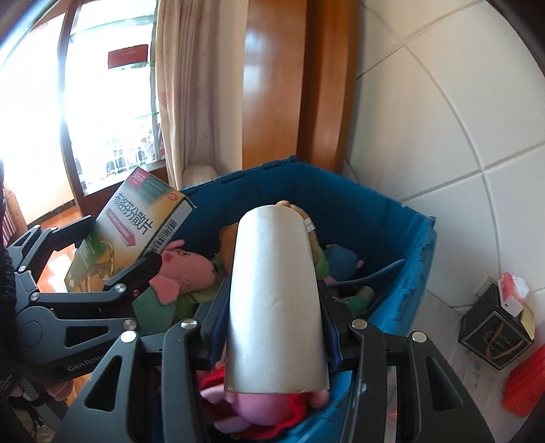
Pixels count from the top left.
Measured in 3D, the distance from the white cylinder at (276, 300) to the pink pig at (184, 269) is 26 cm.
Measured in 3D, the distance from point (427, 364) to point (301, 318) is 6 cm.
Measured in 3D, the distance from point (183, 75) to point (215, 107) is 34 cm.
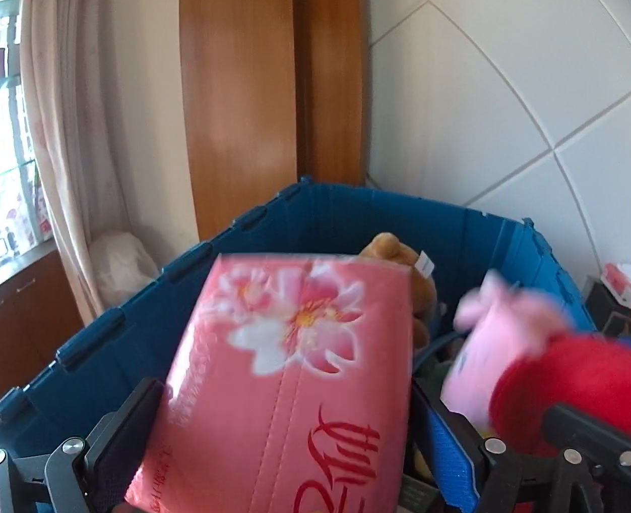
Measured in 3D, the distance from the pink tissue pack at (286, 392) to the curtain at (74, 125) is 120 cm.
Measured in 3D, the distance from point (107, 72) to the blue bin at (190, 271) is 117 cm.
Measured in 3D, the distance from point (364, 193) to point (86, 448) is 51 cm.
